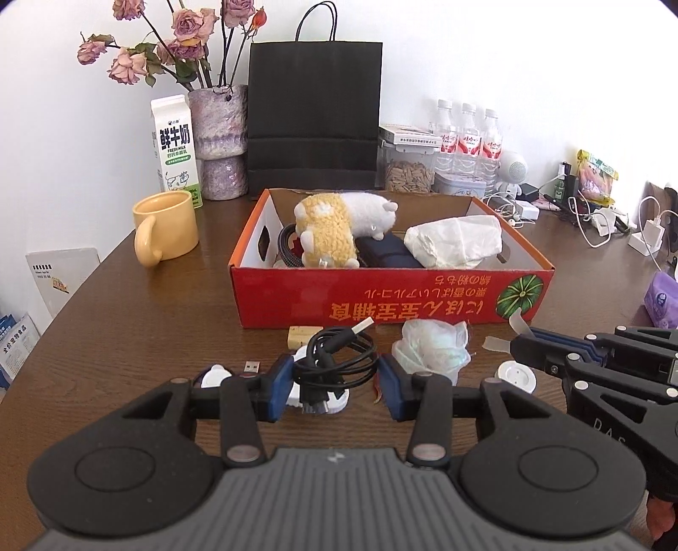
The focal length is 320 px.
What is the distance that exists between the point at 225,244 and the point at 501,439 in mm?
452

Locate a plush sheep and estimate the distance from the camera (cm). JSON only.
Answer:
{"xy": [339, 229], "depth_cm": 32.4}

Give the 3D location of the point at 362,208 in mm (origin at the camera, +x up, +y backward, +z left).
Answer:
(86, -354, -29)

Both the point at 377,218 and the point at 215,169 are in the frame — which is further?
the point at 215,169

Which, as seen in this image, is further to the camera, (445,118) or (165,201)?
(445,118)

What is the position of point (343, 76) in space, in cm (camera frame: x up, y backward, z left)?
(38.1, -49.5, -1.2)

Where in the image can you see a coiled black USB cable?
(334, 365)

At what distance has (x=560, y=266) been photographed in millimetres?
436

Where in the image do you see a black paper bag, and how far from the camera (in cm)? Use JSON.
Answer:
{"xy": [313, 115], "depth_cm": 53.5}

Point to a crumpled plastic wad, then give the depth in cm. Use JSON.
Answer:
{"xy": [432, 352], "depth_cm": 21.1}

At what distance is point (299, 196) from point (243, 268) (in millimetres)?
227

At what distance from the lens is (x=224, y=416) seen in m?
0.073

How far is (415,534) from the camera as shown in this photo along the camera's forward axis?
37mm

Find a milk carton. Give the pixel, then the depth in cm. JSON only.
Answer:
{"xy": [176, 148], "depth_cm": 49.6}

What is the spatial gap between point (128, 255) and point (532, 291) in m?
0.554

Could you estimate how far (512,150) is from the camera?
67.5 centimetres

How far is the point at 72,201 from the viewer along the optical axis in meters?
0.678

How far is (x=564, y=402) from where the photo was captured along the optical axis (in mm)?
222

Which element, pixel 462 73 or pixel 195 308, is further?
pixel 462 73

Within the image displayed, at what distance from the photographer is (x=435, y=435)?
6.5cm

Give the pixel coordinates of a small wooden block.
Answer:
[303,336]

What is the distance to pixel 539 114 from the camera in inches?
24.19

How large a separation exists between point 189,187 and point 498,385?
615mm
